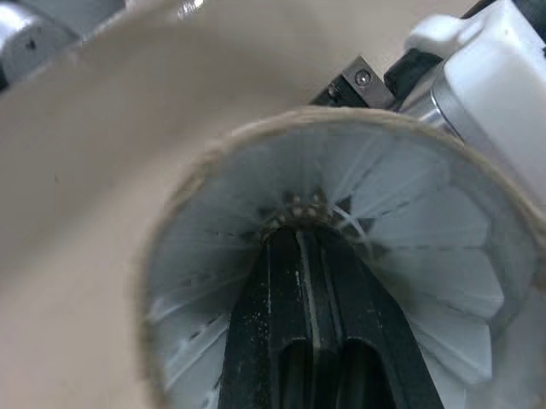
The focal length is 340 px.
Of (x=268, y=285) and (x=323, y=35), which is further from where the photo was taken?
(x=323, y=35)

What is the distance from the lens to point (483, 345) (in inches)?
2.73

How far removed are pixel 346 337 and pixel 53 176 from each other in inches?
6.74

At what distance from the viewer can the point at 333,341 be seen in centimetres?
5.8

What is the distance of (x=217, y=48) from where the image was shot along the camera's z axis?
20.5 cm

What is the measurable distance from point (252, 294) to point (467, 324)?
0.048 meters

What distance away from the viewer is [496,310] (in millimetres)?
68

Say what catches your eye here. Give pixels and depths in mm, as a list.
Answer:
- white shuttlecock [426,229]: 75 mm

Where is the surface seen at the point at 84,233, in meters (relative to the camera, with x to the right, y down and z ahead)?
(-0.096, 0.014, 0.166)

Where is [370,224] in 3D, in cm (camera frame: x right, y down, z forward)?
(2.5, 0.5, 8.7)

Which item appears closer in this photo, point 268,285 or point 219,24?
point 268,285

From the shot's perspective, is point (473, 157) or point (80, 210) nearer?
point (473, 157)

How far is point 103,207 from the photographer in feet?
0.559

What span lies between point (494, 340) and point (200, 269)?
64 millimetres

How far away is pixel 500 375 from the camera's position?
67mm

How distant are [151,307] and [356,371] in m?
0.040

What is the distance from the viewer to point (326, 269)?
0.071 meters

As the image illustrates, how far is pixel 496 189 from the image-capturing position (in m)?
0.061
